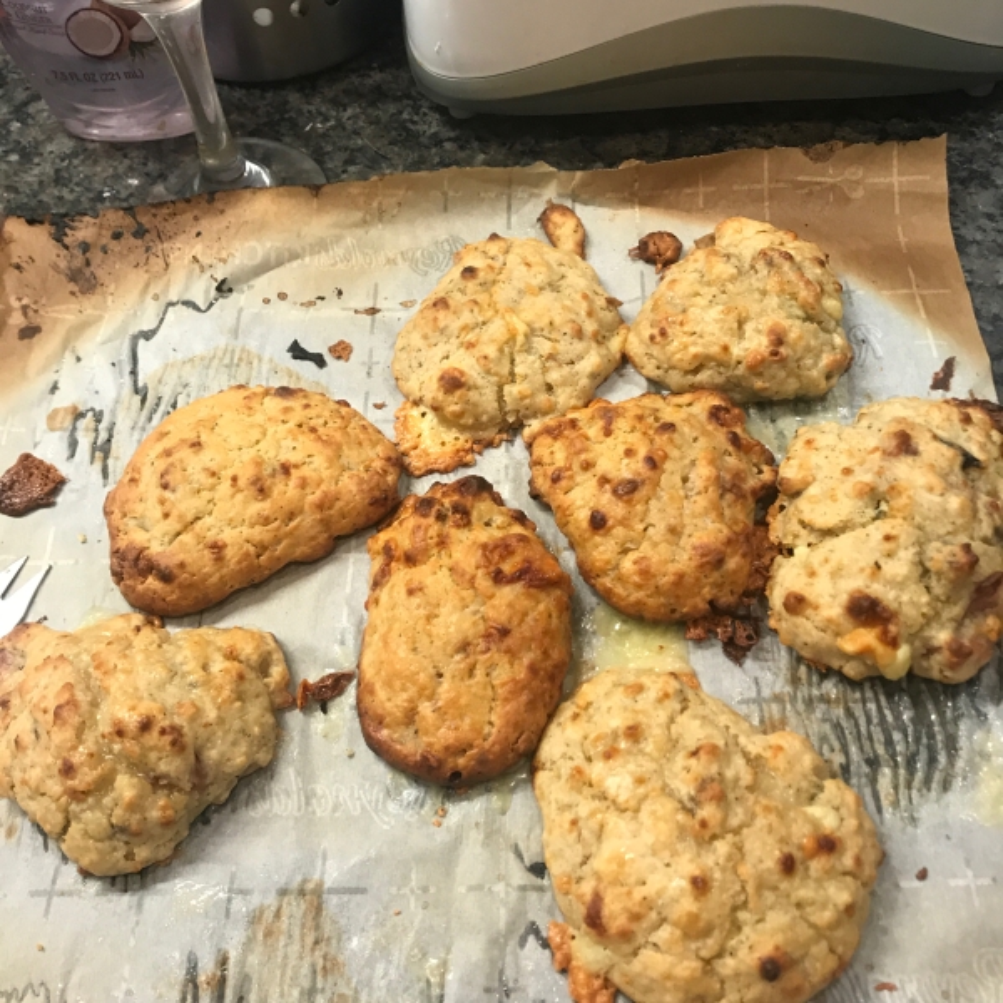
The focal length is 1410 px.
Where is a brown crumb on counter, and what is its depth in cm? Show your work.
Position in the image: (323, 689)
Opposite edges: (296, 699), (353, 676)
Size in pixels = √((353 − 296)² + (699 − 676)²) = 61 px
Real size ≈ 2.1 cm
Depth = focal length × real size / size in pixels = 1410 × 2.1 / 61 = 48.5 cm
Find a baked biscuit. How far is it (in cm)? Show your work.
Position in the image: (462, 637)
Opposite edges: (452, 784), (472, 477)
Size in pixels = √((472 − 452)² + (784 − 477)²) = 308 px
Real size ≈ 10.1 cm
Depth = focal length × real size / size in pixels = 1410 × 10.1 / 308 = 46.2 cm
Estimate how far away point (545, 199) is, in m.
0.568
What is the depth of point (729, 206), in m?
0.562
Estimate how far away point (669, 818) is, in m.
0.426
